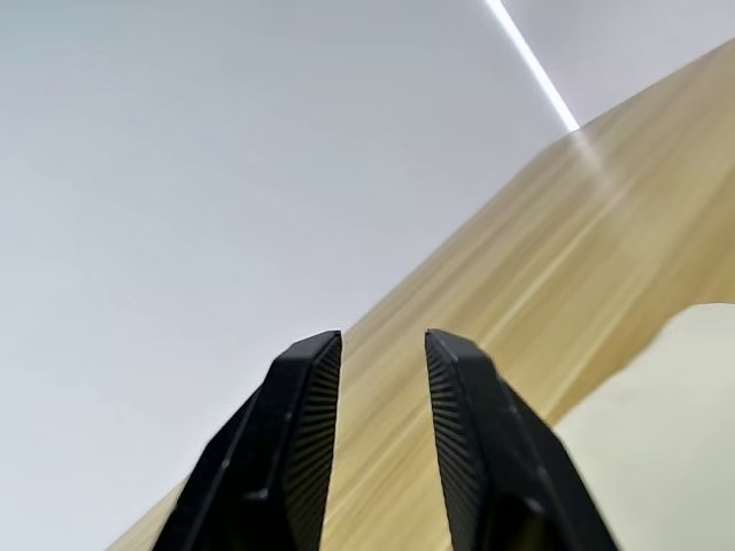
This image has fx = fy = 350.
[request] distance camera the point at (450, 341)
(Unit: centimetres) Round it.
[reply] 8 centimeters.
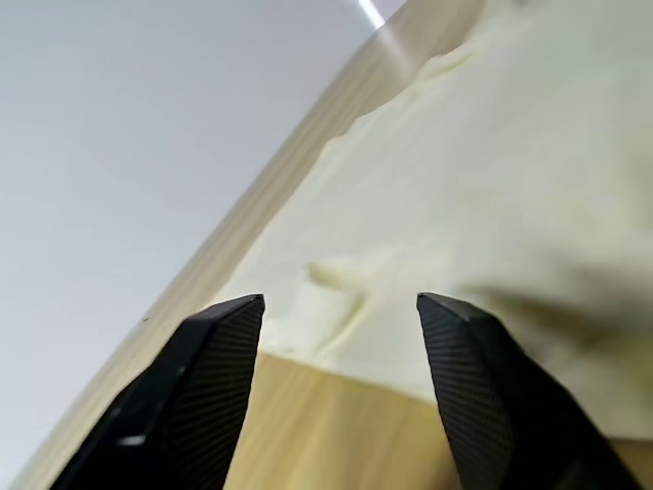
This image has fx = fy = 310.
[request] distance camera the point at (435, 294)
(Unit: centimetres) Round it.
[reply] 10 centimeters.
